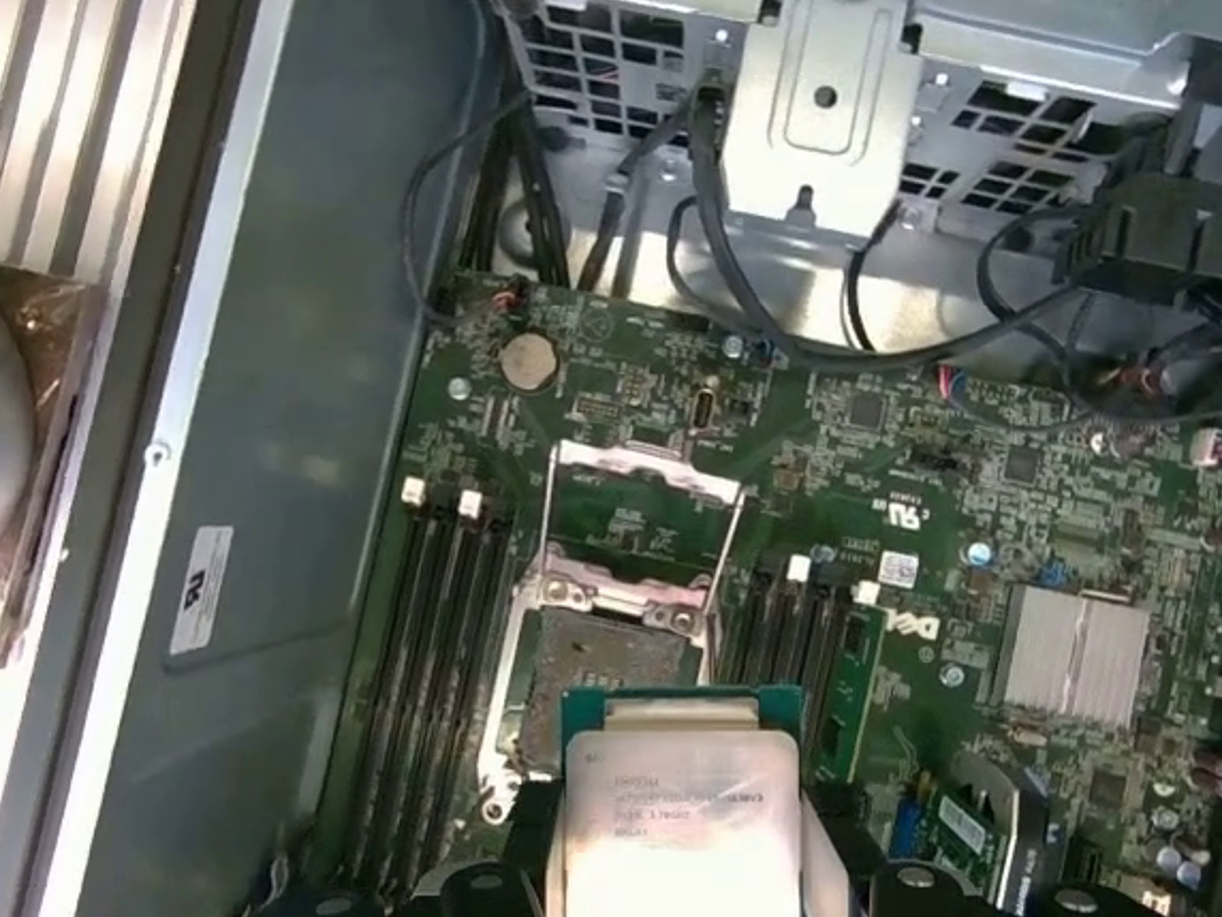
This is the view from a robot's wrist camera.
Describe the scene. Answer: The view looks down into an open metal computer case with a green circuit board inside. A gripper at the bottom holds a processor near an open socket, which has dark memory slots on both sides. Black cables run along the perforated metal panel at the top.
Tell me the width of the heatsink located at (1075, 659) in the real world. (in inches) Roughly is fine. Leave out the unit. Answer: 2
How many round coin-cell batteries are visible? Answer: Just one.
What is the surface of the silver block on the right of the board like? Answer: It is covered in thin parallel metal fins.
